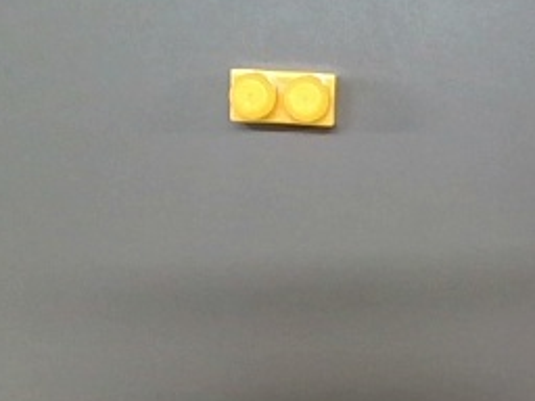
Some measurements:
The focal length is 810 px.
Would you say the yellow block is wider than 2 in?

no

Give the depth of the yellow block relative to the camera.

18.8 in

Looking at this picture, how long is the yellow block?

2.4 in

